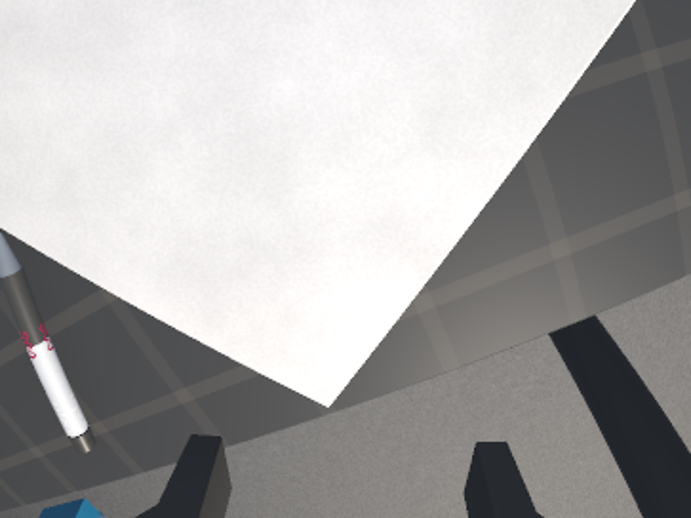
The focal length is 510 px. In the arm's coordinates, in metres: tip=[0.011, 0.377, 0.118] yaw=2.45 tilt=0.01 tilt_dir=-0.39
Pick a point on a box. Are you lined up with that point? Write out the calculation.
Box: pixel (233, 33)
Where the gripper would land: (353, 328)
Offset right in the image ≈ -0.025 m
Offset up in the image ≈ 0.107 m
Image right, in the arm's axes = (cos(yaw), sin(yaw)) = (cos(2.45), sin(2.45)) = (-0.770, 0.638)
Image up, in the arm's axes = (-sin(yaw), cos(yaw)) = (-0.638, -0.770)
Move = offset right × image right + offset up × image up = -0.025 × (-0.770, 0.638) + 0.107 × (-0.638, -0.770) = (-0.049, -0.098) m
New position = tip + move = (0.011, 0.377) + (-0.049, -0.098) = (-0.038, 0.279) m
Length of the move = √((-0.049)² + (-0.098)²) = 0.110 m
Lined up (within 0.02 m)? 0.110 ≥ 0.02, so no
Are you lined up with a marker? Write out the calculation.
Marker: pixel (40, 345)
Where the gripper would land: (353, 328)
Offset right in the image ≈ -0.136 m
Offset up in the image ≈ -0.009 m
Image right, in the arm's axes = (cos(yaw), sin(yaw)) = (cos(2.45), sin(2.45)) = (-0.770, 0.638)
Image up, in the arm's axes = (-sin(yaw), cos(yaw)) = (-0.638, -0.770)
Move = offset right × image right + offset up × image up = -0.136 × (-0.770, 0.638) + (-0.009) × (-0.638, -0.770) = (0.110, -0.080) m
New position = tip + move = (0.011, 0.377) + (0.110, -0.080) = (0.121, 0.297) m
Length of the move = √(0.110² + (-0.080)²) = 0.136 m
Lined up (within 0.02 m)? 0.136 ≥ 0.02, so no
